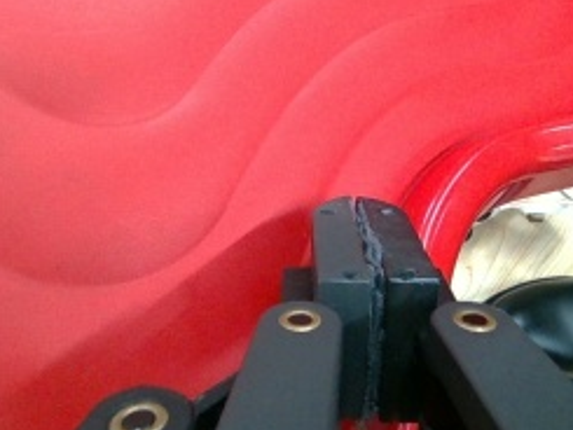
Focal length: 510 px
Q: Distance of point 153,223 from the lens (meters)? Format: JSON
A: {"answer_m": 0.097}
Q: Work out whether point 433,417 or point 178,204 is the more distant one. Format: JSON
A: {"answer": "point 178,204"}
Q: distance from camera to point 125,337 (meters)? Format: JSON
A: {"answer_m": 0.095}
